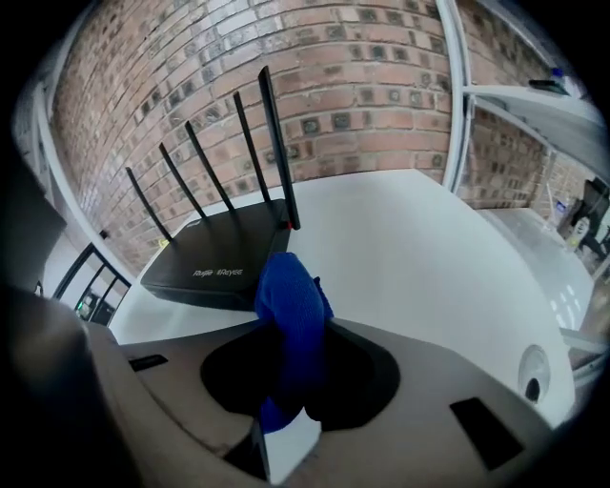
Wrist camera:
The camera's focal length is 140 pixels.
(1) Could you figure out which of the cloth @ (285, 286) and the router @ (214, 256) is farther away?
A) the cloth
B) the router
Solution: B)
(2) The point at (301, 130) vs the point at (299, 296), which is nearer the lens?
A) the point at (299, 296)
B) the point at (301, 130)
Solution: A)
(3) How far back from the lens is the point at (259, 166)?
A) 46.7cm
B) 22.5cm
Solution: B)
